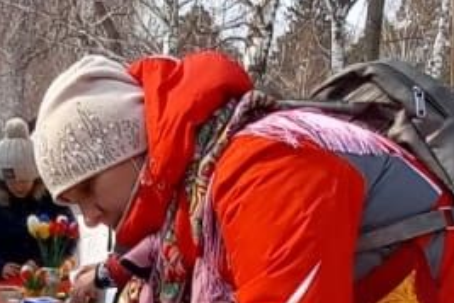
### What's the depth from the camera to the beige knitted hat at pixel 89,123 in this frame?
About 5.3 feet

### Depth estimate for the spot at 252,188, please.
About 4.6 feet

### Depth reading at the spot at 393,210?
About 4.8 feet

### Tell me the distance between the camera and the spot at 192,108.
About 5.0 feet

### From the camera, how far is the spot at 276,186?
About 4.5 feet

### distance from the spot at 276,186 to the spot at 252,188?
About 0.1 feet

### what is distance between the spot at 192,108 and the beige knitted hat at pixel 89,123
About 0.6 feet

